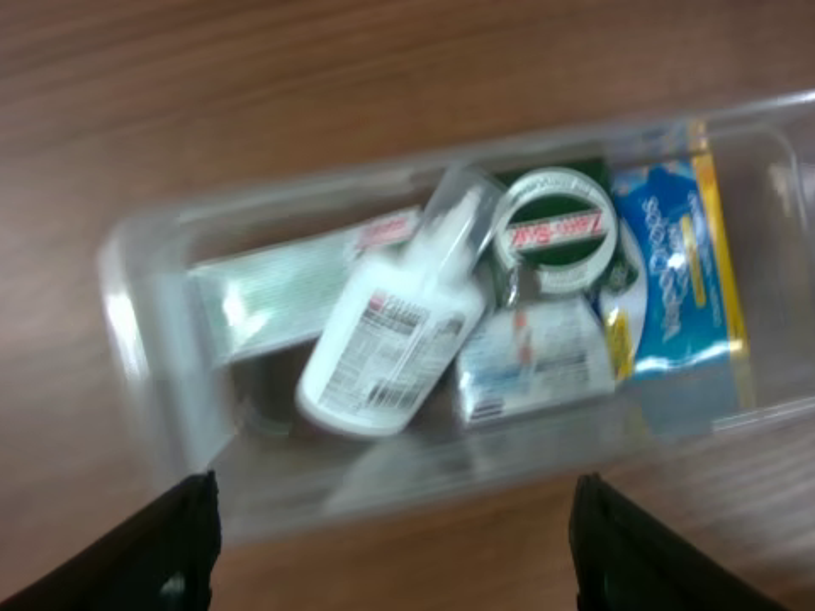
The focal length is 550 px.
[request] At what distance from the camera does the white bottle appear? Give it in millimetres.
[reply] 264 mm
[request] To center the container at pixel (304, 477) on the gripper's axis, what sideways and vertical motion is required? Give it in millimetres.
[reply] left by 53 mm and down by 150 mm
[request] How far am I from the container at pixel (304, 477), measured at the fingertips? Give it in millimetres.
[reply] 229 mm
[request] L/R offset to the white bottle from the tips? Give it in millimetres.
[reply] right by 5 mm
